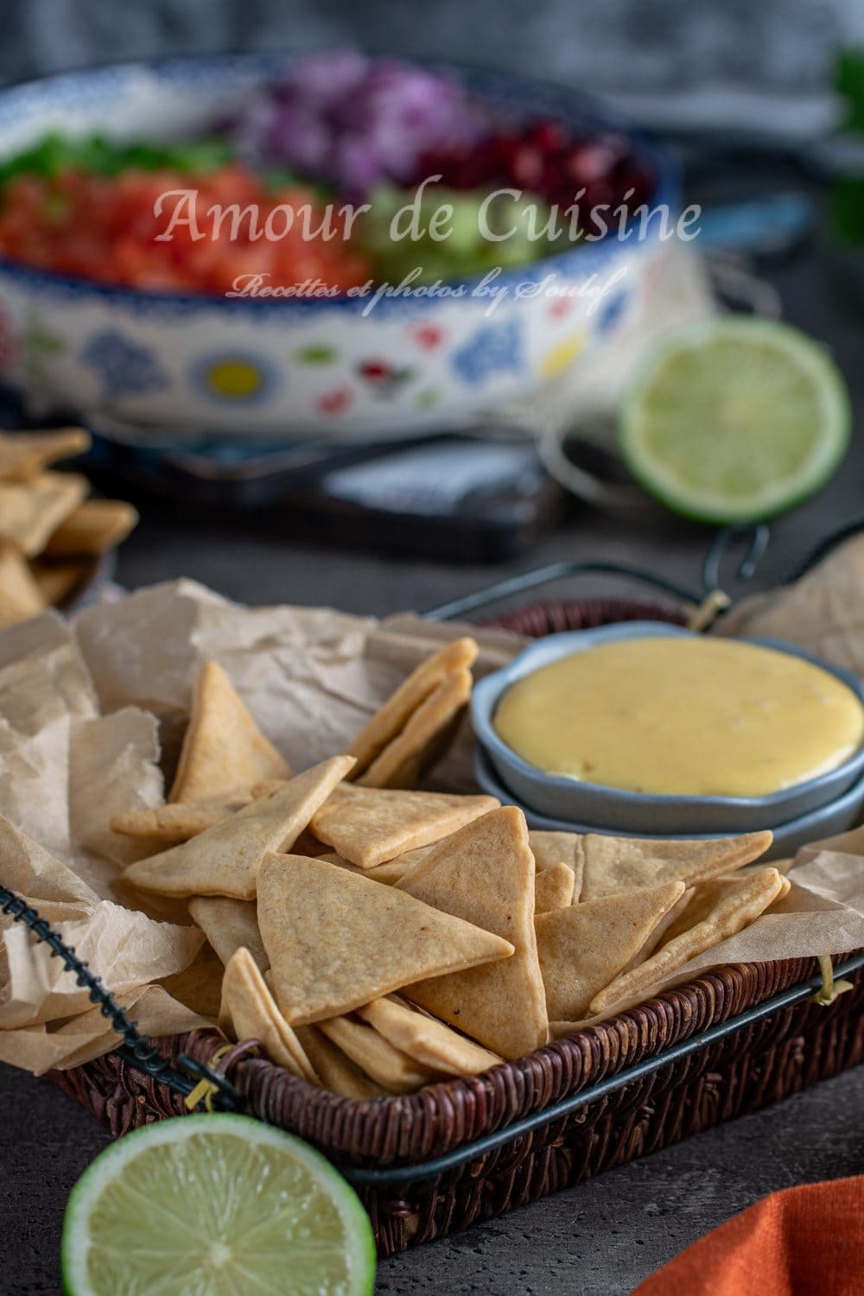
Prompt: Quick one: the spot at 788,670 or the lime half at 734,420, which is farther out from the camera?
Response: The lime half at 734,420

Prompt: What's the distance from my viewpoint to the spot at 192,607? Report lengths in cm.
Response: Roughly 39.1 cm

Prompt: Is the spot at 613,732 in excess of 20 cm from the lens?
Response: Yes

